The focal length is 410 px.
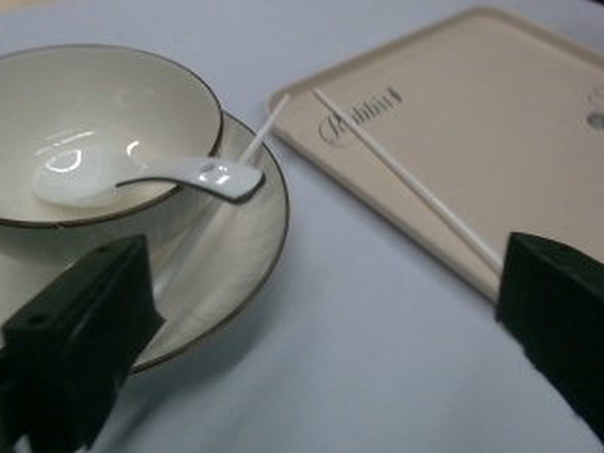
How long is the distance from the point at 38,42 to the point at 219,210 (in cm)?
23.1

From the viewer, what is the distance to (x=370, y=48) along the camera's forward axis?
1.219ft

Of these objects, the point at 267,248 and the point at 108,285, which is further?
the point at 267,248

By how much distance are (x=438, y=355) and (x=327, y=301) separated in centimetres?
6.1

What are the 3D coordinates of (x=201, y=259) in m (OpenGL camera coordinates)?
(-0.052, -0.017, -0.207)

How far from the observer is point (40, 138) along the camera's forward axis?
193mm

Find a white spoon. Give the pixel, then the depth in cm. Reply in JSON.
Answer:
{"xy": [151, 176], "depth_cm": 15.1}

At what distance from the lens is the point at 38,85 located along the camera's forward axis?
18.8cm

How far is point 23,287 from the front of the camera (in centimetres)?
18.2

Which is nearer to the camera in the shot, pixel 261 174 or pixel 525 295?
pixel 525 295

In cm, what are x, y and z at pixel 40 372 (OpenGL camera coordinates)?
(-3.8, -2.2, -5.8)

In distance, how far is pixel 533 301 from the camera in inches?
3.29

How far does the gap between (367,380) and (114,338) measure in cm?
14.3

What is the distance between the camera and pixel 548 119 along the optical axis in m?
0.366

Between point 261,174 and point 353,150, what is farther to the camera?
point 353,150

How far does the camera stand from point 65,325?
60 millimetres

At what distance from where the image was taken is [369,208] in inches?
10.25
